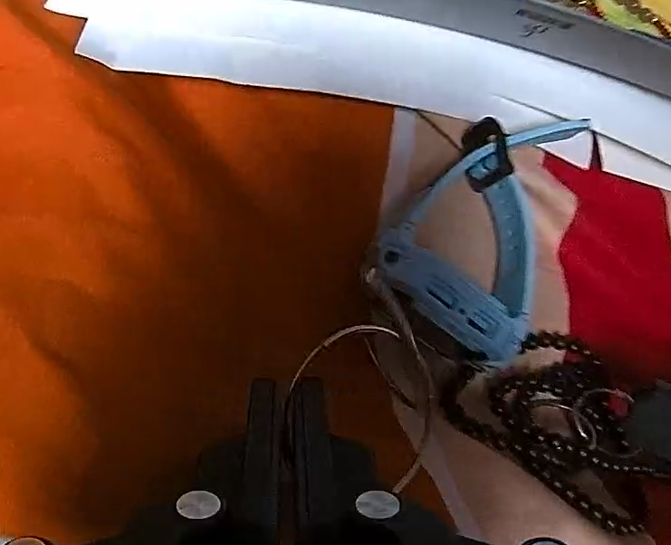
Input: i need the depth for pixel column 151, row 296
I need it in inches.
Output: 5.1 inches or so.
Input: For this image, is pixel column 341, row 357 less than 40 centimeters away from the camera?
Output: Yes
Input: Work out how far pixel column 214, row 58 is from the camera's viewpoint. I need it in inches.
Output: About 7.0 inches from the camera.
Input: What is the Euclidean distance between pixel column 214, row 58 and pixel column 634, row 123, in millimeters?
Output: Just about 188 millimeters.
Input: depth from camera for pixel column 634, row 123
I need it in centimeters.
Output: I'd estimate 22.6 centimeters.
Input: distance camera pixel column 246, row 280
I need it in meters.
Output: Roughly 0.153 meters from the viewpoint.
